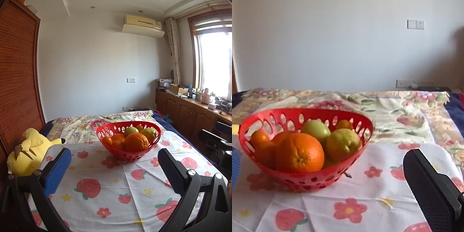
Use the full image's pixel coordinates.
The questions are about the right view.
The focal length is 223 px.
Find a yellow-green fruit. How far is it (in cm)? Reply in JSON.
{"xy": [343, 144], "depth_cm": 33.8}
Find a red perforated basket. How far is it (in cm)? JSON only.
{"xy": [303, 183], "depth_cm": 32.0}
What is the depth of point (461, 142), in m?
0.86
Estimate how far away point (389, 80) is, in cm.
215.6
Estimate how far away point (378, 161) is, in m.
0.43
